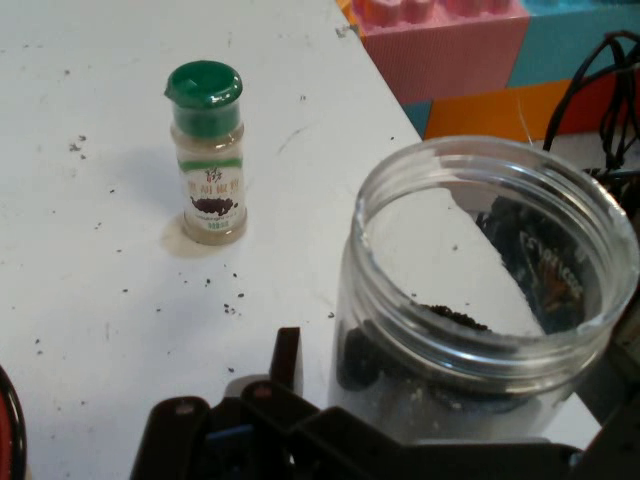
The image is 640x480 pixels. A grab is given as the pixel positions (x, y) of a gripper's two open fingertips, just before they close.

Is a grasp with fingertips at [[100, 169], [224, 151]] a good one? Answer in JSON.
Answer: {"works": false, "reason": "finger_hits_object"}

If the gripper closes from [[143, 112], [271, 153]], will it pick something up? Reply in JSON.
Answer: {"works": true}

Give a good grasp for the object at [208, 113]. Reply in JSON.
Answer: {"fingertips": [[149, 135], [266, 123]]}

